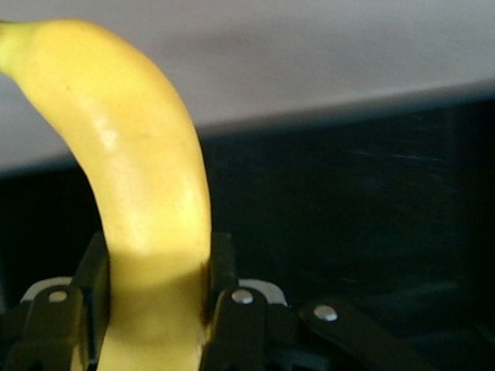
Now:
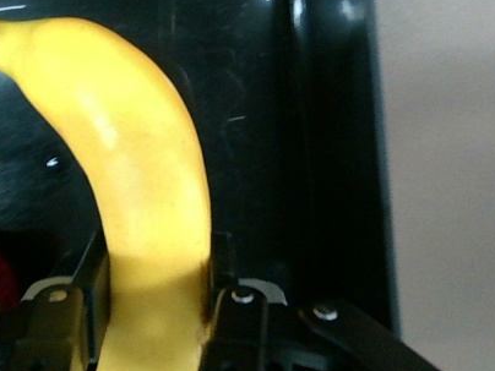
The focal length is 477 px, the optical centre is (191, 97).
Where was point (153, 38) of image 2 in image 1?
[399, 163]
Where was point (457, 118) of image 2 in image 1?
out of view
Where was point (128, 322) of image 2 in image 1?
moved
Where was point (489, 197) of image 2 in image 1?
out of view
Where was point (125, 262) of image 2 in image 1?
moved
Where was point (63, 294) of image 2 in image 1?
on the gripper
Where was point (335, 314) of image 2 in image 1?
on the gripper
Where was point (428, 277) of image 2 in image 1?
out of view
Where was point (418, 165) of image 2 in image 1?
out of view
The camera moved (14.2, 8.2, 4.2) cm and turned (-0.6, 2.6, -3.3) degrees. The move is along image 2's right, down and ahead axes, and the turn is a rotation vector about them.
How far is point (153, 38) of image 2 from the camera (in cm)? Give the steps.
Same point in image 1: (399, 163)
Lens distortion: small
With the camera's turn undone = (399, 163) rotated by (0.6, -2.6, 3.3) degrees = (370, 168)
Disparity in x = 370 - 153 = 217 px
Pixels from centre = 370 - 191 = 179 px
Depth = (focal length * move right - pixels from centre * move ahead) / disparity = (477 * 14.2 - 179 * 4.2) / 217 = (6773.4 - 751.8) / 217 = 6021.6 / 217 = 27.7 cm
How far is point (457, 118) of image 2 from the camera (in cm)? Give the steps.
Same point in image 1: out of view, so can't triangulate
Estimated depth ~ 28.0 cm
